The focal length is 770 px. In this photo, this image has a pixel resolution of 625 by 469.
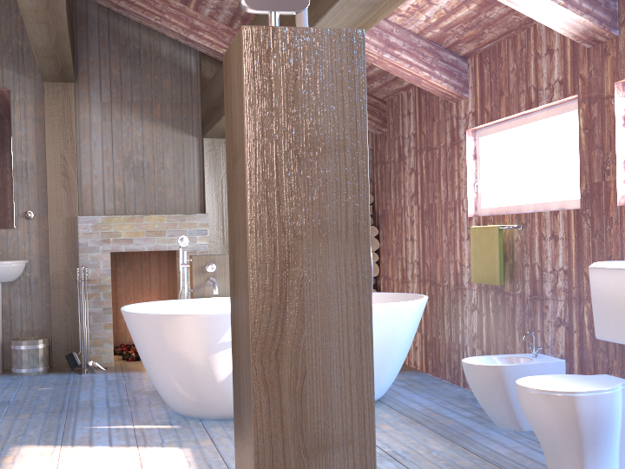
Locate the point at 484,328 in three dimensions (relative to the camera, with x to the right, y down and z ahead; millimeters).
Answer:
(1110, 609, 5034)

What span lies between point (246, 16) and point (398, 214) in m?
2.00

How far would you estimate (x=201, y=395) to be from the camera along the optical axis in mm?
4367

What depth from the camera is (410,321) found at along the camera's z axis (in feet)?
15.6

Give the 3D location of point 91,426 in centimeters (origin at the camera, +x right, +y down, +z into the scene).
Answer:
(-128, 111, 439)

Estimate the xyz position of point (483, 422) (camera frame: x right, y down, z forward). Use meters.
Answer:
(0.95, 1.05, 4.33)

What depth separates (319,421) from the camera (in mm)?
1556

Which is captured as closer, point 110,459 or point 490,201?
point 110,459

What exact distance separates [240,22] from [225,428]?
333cm

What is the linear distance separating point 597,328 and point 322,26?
6.10 feet

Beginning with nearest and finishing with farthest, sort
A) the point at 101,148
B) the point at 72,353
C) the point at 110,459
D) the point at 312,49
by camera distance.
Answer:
the point at 312,49
the point at 110,459
the point at 72,353
the point at 101,148

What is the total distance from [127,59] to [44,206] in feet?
4.89

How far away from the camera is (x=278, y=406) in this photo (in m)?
1.53

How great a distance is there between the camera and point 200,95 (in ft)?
22.7

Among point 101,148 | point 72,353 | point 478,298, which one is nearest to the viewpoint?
point 478,298

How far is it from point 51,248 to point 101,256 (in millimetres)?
437

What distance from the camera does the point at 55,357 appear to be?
21.3 ft

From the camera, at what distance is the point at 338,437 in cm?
157

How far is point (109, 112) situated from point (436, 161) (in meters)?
2.94

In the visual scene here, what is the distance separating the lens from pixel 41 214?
657 cm

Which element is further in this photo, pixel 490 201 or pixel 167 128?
pixel 167 128

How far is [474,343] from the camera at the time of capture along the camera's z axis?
5180 mm

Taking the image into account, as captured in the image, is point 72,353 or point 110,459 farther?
point 72,353
